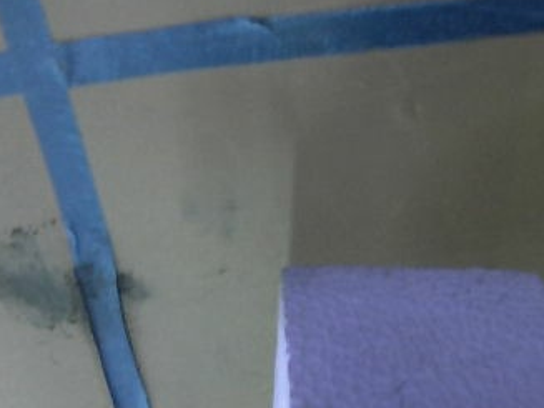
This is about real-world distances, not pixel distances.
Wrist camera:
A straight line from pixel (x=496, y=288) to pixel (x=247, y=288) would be 2.8 inches long.
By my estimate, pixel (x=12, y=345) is 8.5 inches from the camera.
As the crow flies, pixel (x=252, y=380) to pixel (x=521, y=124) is 4.0 inches.
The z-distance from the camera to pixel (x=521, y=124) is 7.2 inches.
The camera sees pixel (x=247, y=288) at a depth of 8.1 inches.
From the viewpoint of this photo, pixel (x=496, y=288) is 6.3 inches away.
